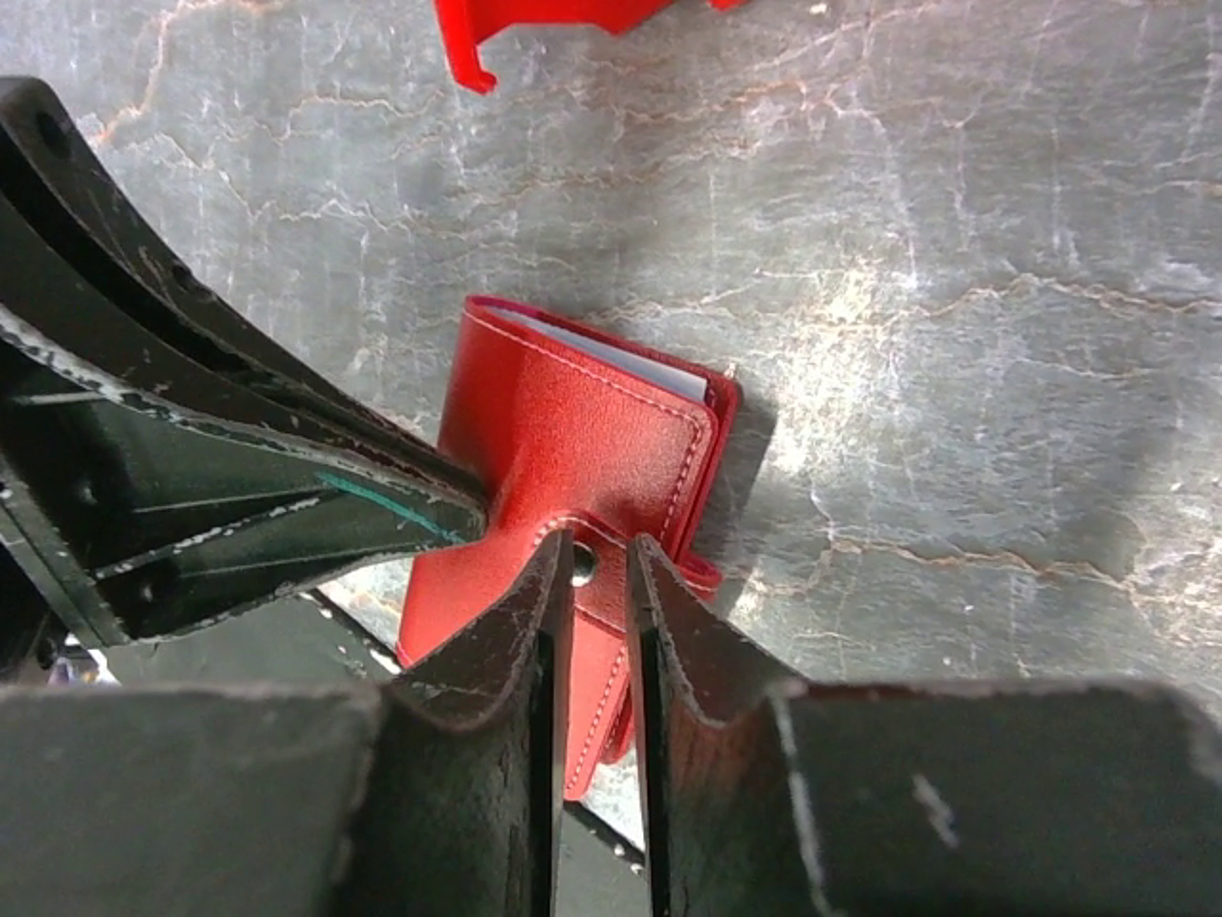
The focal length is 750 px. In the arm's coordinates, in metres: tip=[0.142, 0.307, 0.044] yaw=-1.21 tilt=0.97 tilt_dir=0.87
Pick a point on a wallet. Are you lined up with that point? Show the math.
Wallet: at (592, 434)
Going straight down, the gripper lands at: (678, 526)
Offset right in the picture ≈ -0.011 m
Offset up in the picture ≈ 0.022 m
Picture right, in the arm's axes = (cos(yaw), sin(yaw)) = (cos(-1.21), sin(-1.21)) = (0.353, -0.936)
Picture up, in the arm's axes = (-sin(yaw), cos(yaw)) = (0.936, 0.353)
Move = offset right × picture right + offset up × picture up = -0.011 × (0.353, -0.936) + 0.022 × (0.936, 0.353) = (0.017, 0.018) m
Target = tip + move = (0.142, 0.307) + (0.017, 0.018) = (0.159, 0.325) m
Length of the move = √(0.017² + 0.018²) = 0.025 m
Lined up (within 0.02 m)? 0.025 ≥ 0.02, so no
